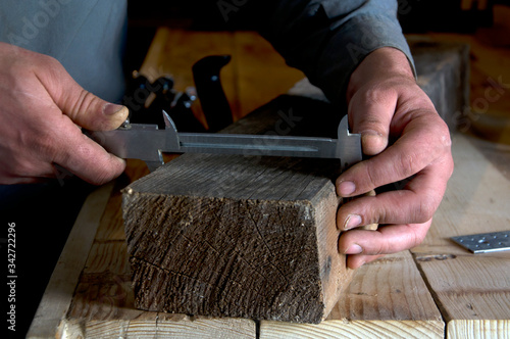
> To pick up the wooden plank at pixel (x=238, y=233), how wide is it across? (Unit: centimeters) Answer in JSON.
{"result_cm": 13.6}
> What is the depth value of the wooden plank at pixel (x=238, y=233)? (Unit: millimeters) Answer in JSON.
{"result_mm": 509}
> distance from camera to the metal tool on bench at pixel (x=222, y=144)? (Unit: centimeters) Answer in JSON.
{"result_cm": 53.7}
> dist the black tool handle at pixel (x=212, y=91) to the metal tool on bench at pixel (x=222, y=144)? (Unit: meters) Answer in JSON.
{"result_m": 0.282}
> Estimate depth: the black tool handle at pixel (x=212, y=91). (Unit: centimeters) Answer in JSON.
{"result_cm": 81.1}
